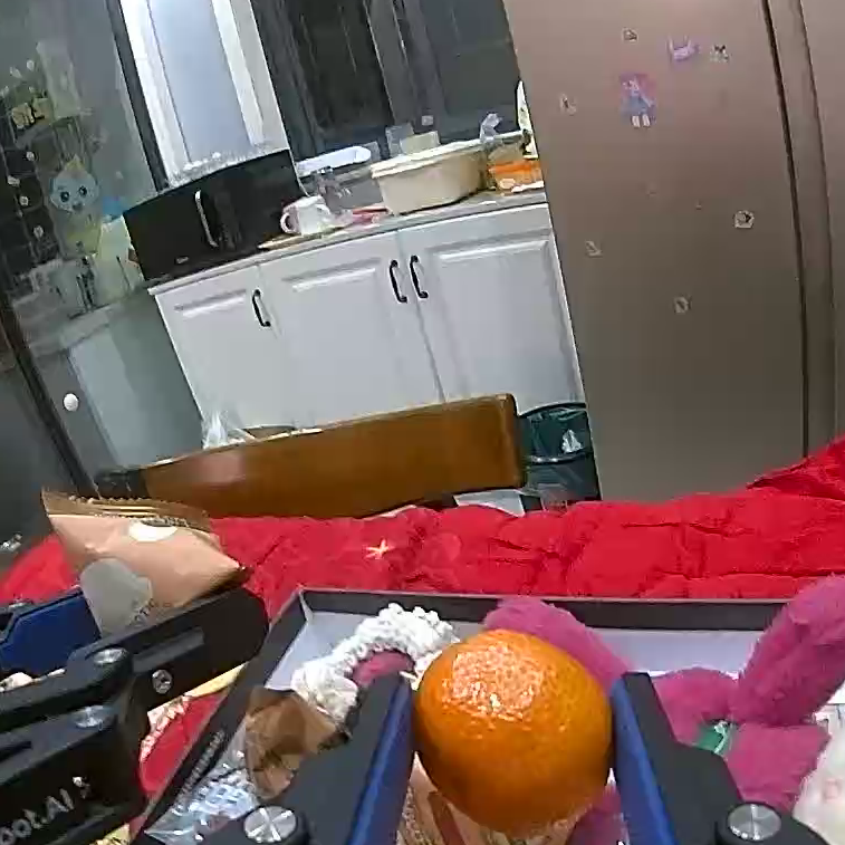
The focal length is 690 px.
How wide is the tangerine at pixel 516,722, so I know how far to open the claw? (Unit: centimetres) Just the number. 3.2
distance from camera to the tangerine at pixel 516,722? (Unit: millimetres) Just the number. 104
